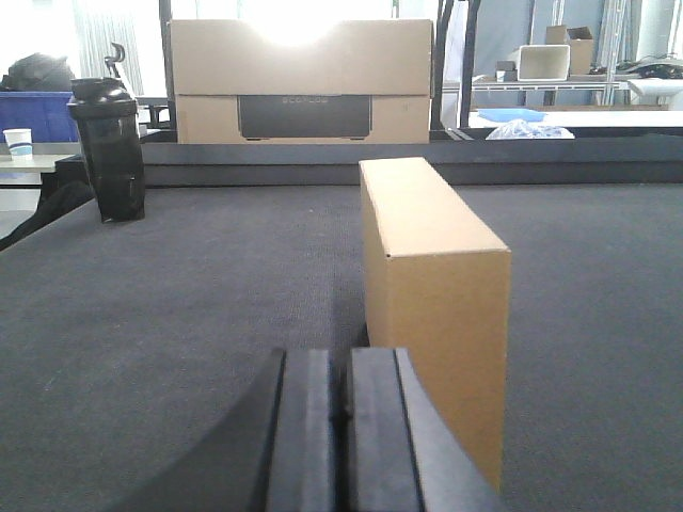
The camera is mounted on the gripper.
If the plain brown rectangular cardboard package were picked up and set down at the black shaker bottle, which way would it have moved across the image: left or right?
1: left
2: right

1

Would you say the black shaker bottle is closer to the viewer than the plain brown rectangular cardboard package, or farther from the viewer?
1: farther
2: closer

1

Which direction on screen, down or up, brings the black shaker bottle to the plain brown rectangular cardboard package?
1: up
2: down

2

